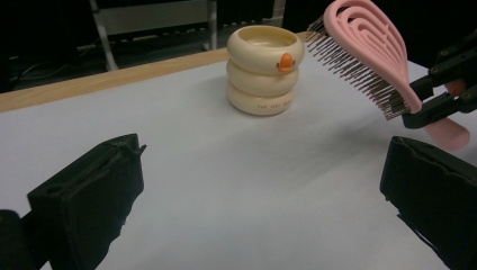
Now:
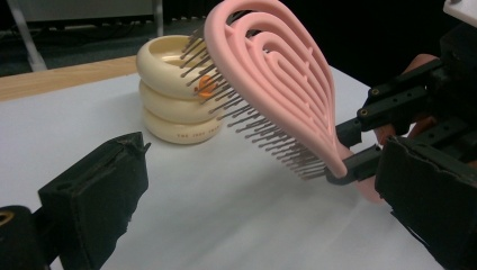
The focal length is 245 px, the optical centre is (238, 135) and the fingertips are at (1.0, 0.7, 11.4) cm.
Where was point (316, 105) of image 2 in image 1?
[394, 62]
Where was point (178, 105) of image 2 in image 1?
[260, 80]
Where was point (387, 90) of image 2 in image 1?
[455, 50]
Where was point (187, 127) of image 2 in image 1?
[266, 100]
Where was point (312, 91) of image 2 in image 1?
[390, 53]
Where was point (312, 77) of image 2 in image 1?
[389, 44]
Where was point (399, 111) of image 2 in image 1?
[468, 66]
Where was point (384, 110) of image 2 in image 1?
[453, 66]
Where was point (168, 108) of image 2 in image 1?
[252, 83]
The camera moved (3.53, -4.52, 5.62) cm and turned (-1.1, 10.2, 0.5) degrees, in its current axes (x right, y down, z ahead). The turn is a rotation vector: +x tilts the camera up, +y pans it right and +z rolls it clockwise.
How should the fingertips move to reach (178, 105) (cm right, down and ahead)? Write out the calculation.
Match in image 1: (260, 80)
Lens distortion: small
Corrected for the turn = (260, 80) rotated by (1.1, -10.2, -0.5) degrees = (216, 75)
Disparity in x = 216 - 178 = 38 px
Pixels from centre = 216 - 238 = -22 px
Depth = (focal length * move right - pixels from centre * move ahead) / disparity = (245 * 3.53 - (-22) * 5.62) / 38 = (864.85 - (-123.64)) / 38 = 988.49 / 38 = 26.0 cm
Right of the camera = (x - centre x) * depth / focal length = (178 - 238) * 26.0 / 245 = -6.4 cm
Down from the camera = (y - centre y) * depth / focal length = (105 - 135) * 26.0 / 245 = -3.2 cm
Offset = (right, down, depth) - fingertips = (-6.4, -3.2, 26.0) - (1.0, 0.7, 11.4) = (-7.4, -3.9, 14.6) cm
If I closed now, would that point be between the fingertips? no
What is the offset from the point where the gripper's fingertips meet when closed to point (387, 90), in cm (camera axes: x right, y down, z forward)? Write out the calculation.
Match in image 1: (455, 50)
Lens distortion: small
Corrected for the turn = (455, 50) rotated by (1.1, -10.2, -0.5) degrees = (388, 54)
Disparity in y = 54 - 90 = -36 px
Pixels from centre = 54 - 135 = -81 px
Depth = (focal length * move down - pixels from centre * move ahead) / disparity = (245 * (-4.52) - (-81) * 5.62) / (-36) = (-1107.4 - (-455.22)) / (-36) = -652.18 / (-36) = 18.1 cm
Right of the camera = (x - centre x) * depth / focal length = (387 - 238) * 18.1 / 245 = 11.0 cm
Down from the camera = (y - centre y) * depth / focal length = (90 - 135) * 18.1 / 245 = -3.3 cm
Offset = (right, down, depth) - fingertips = (11.0, -3.3, 18.1) - (1.0, 0.7, 11.4) = (10.0, -4.0, 6.7) cm
If I closed now, would that point be between the fingertips? no
